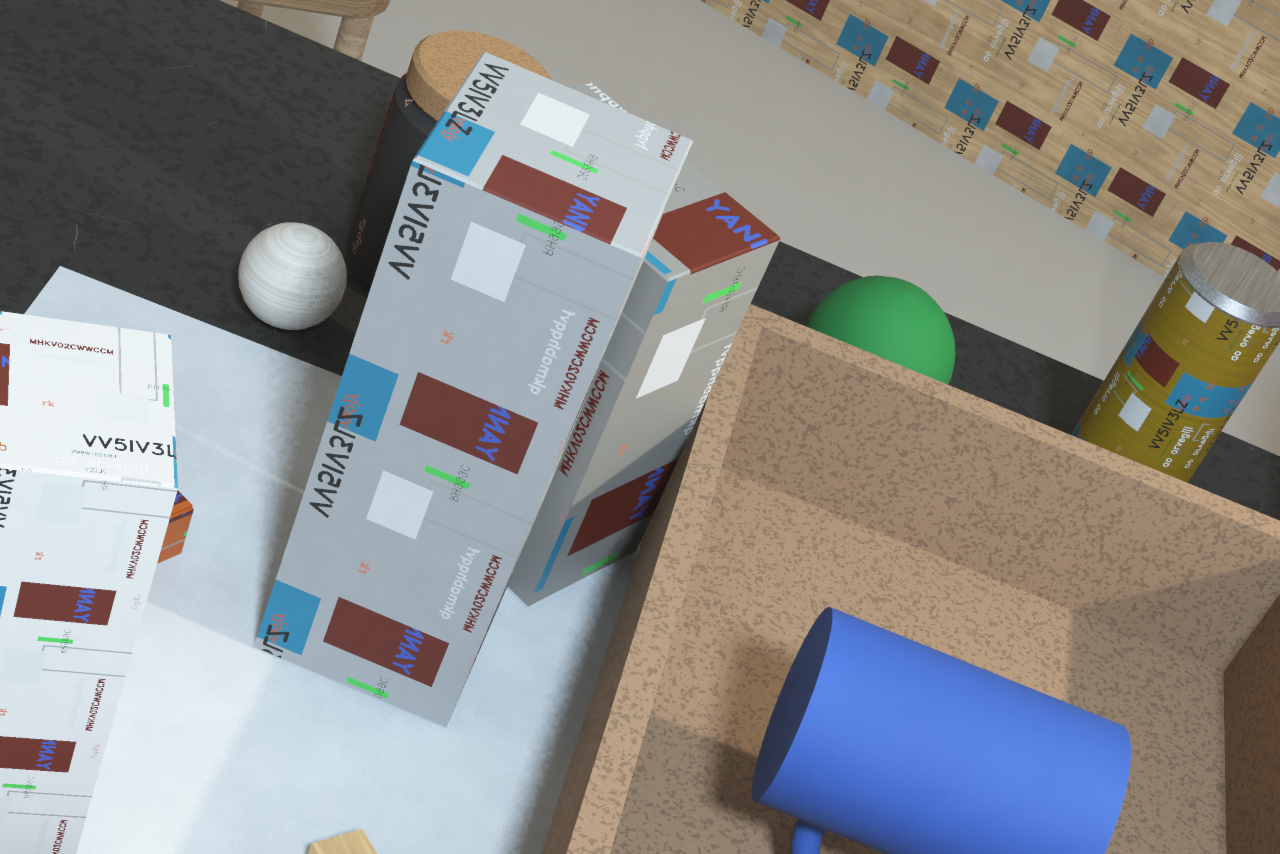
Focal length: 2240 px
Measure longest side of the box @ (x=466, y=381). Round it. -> 22 cm
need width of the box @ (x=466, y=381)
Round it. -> 7 cm
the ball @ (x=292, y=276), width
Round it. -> 4 cm
